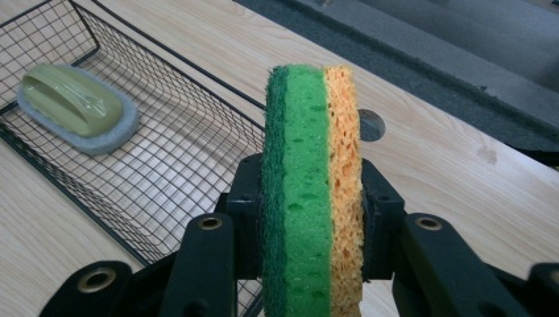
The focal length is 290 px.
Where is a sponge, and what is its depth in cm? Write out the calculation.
Position in the image: (311, 161)
Edge pixels: (263, 190), (360, 190)
Apparent size = 360 - 263 = 97 px
True size ≈ 2.7 cm
Depth = focal length · true size / apparent size = 290 · 2.7 / 97 = 8.1 cm
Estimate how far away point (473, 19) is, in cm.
138.2
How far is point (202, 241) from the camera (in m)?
0.07
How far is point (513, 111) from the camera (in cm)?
115.1
